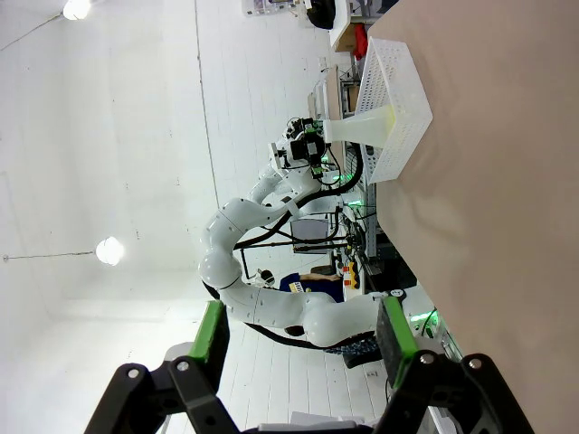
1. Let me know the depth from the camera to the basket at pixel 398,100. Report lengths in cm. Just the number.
54.9
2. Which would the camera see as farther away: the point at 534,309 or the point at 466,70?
point at 466,70
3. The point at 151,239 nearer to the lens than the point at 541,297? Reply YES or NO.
NO
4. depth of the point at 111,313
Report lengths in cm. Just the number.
363.3
